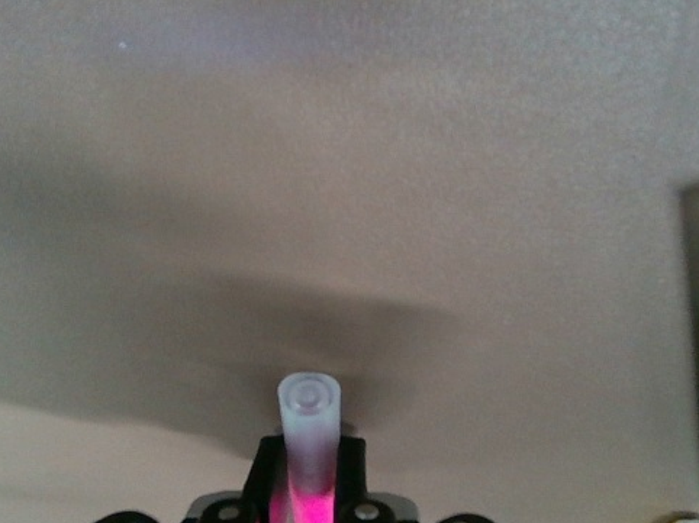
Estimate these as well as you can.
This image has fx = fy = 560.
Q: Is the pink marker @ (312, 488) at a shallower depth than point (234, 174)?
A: no
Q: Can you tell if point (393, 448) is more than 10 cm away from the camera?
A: yes
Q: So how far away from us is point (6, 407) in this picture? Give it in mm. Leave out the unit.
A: 152
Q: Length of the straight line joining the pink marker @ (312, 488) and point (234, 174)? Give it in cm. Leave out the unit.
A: 8.9
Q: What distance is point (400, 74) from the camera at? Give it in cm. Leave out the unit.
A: 9.4
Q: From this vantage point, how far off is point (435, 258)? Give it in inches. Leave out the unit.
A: 4.6
